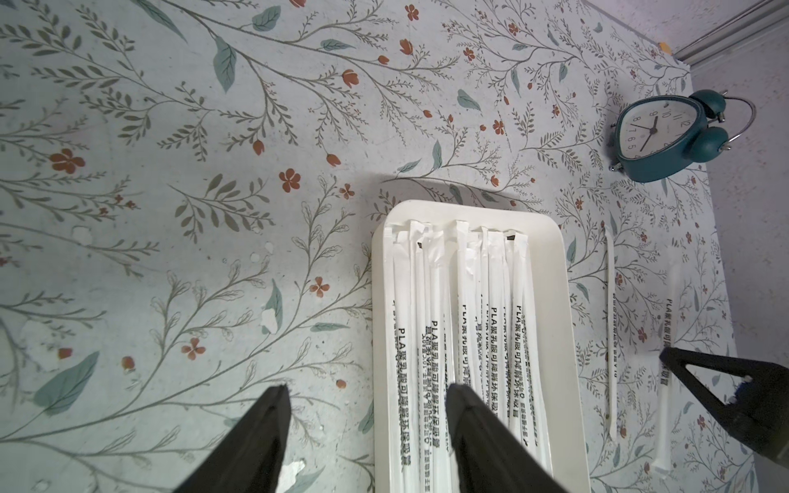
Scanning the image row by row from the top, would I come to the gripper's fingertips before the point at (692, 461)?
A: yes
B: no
A
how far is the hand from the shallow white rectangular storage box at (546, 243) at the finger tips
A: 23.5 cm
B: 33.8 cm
A
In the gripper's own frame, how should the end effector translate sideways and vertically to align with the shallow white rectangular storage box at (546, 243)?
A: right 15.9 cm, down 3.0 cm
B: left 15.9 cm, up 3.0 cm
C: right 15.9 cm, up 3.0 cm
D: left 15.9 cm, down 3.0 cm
A
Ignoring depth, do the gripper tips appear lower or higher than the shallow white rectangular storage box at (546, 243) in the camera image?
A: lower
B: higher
A
